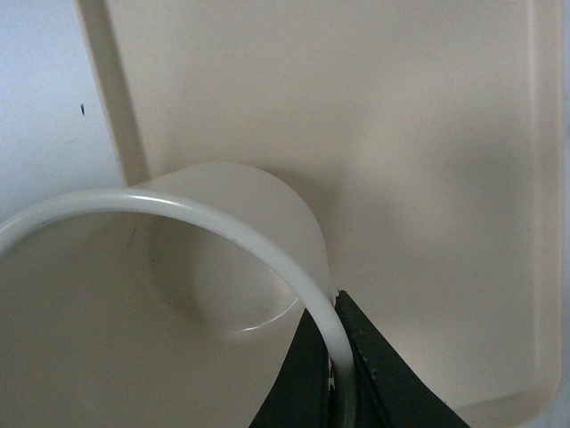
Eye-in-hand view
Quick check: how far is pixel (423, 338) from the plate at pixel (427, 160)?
4.0 inches
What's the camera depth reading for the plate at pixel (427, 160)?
7.3 inches
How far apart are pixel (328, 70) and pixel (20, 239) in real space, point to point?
5.7 inches
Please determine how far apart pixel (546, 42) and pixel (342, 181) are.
5.0 inches
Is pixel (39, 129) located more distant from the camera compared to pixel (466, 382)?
No
